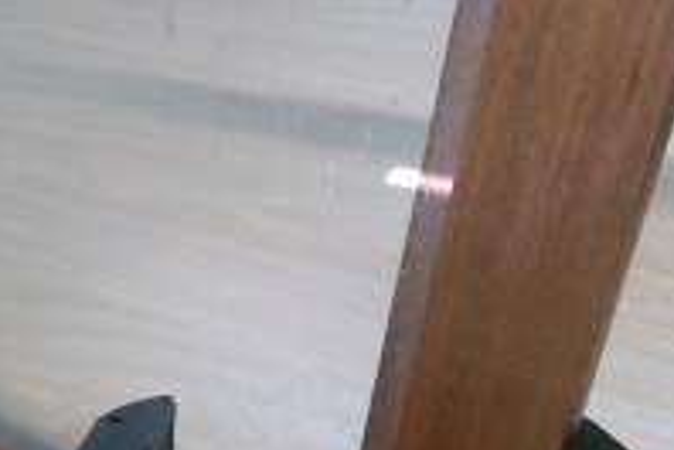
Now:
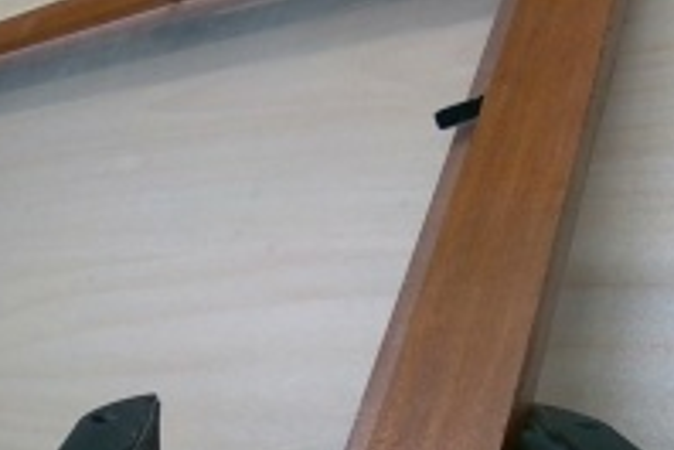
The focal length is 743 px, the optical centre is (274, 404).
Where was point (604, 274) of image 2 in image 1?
out of view
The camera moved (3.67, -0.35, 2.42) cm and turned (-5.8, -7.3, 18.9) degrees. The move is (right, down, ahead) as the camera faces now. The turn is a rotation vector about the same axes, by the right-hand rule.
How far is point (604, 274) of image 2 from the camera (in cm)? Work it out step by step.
Same point in image 1: out of view, so can't triangulate
Estimated depth ≈ 13.7 cm
